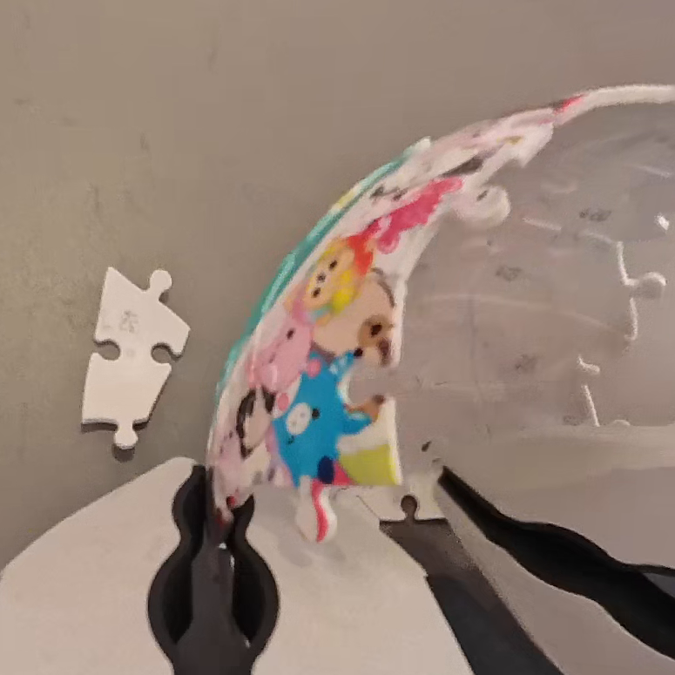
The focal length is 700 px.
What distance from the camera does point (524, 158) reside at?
0.106 m

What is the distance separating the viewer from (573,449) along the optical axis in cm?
14.7

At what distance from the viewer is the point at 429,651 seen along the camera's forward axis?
0.259 feet

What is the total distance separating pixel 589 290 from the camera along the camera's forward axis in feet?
0.607

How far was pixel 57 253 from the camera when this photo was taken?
18.1 centimetres

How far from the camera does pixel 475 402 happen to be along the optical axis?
0.656 feet
